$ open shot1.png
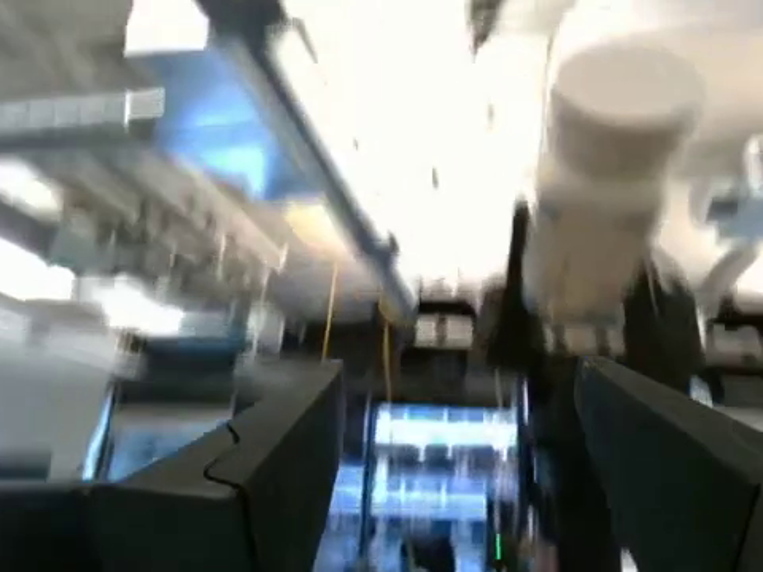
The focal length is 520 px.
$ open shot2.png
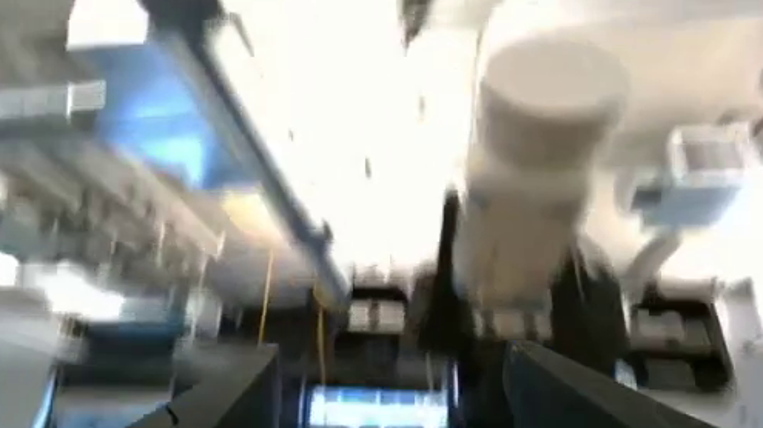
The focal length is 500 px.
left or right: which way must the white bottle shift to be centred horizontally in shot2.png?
Left

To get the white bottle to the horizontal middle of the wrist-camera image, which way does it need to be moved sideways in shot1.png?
Left

